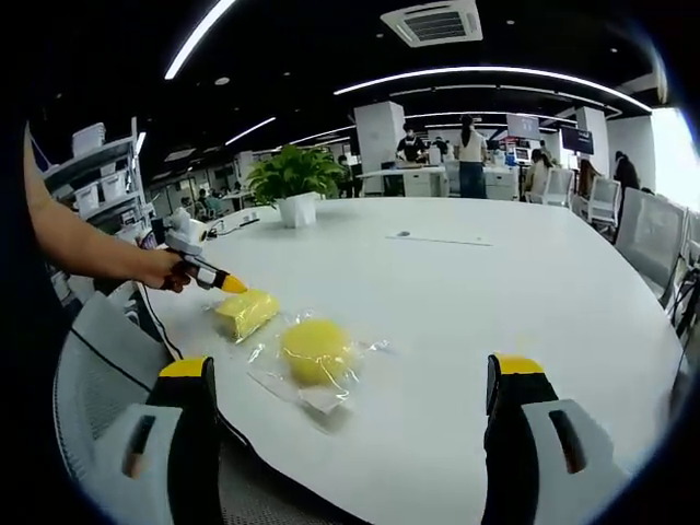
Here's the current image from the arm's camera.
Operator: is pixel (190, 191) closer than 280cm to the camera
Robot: no
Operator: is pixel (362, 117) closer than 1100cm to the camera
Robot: yes
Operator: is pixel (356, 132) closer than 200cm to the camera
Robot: no
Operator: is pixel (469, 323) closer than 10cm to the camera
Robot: no
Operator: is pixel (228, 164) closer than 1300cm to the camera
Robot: yes
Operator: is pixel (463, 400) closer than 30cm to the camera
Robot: yes
